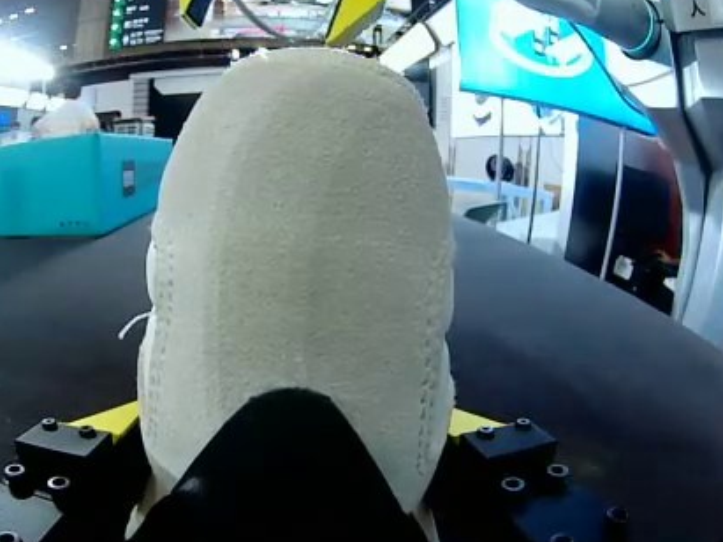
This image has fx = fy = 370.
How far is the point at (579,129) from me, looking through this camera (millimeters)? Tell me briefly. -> The depth of the point at (579,129) is 1646 millimeters.
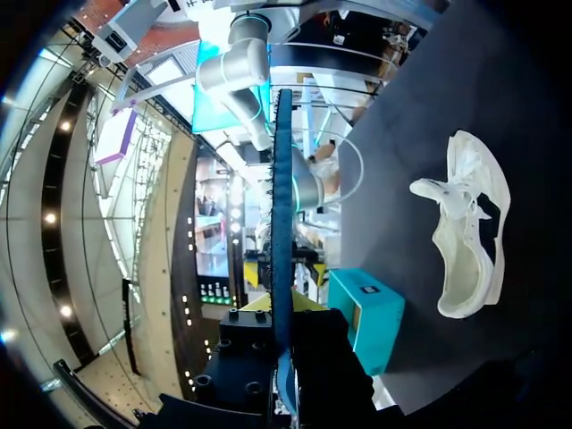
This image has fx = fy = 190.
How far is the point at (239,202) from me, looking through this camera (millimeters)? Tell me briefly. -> The depth of the point at (239,202) is 6636 millimeters.
